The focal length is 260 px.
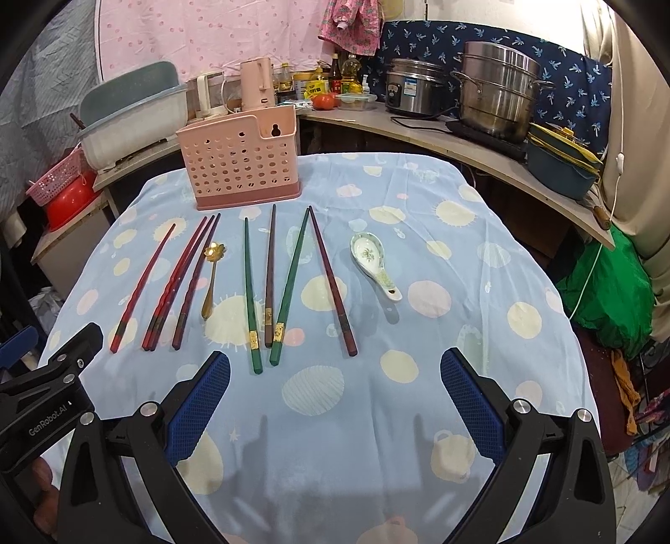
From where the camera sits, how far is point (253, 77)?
78.0 centimetres

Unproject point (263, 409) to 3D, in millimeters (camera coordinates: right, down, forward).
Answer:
(-56, 98, 176)

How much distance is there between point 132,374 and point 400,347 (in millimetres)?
259

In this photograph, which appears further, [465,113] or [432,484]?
[465,113]

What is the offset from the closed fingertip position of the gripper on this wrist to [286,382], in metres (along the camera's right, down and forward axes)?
(-0.041, 0.044, 0.064)

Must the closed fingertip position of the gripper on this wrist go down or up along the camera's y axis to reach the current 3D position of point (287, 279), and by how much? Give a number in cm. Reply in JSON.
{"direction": "up", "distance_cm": 3.9}

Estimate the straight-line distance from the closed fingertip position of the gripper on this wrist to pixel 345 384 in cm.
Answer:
7.6

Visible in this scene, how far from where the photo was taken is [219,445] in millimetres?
151

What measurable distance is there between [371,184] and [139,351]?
0.42 meters

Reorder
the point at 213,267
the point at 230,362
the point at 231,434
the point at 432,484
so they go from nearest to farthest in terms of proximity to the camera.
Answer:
the point at 432,484 → the point at 231,434 → the point at 230,362 → the point at 213,267

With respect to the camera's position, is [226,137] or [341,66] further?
[341,66]

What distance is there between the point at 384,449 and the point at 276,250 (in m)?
0.24

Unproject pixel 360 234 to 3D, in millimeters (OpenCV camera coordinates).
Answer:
(28, -56, 303)

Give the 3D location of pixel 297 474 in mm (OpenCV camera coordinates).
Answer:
(-27, 133, 141)

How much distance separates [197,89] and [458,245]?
1.02 m

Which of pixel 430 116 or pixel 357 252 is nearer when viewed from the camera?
pixel 357 252

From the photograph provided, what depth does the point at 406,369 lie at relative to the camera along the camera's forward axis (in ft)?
0.65

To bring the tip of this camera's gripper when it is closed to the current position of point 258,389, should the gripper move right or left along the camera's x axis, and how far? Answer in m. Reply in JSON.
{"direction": "left", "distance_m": 0.064}

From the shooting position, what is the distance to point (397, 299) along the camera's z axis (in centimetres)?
21.7

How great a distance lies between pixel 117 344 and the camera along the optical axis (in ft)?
0.67

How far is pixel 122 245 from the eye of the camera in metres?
0.33

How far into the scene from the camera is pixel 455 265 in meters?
0.28

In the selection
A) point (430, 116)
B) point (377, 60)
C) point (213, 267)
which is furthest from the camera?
point (377, 60)

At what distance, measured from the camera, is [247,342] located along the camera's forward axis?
219 millimetres

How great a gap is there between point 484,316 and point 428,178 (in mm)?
298

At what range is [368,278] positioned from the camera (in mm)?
273

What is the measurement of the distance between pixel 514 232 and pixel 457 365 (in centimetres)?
75.0
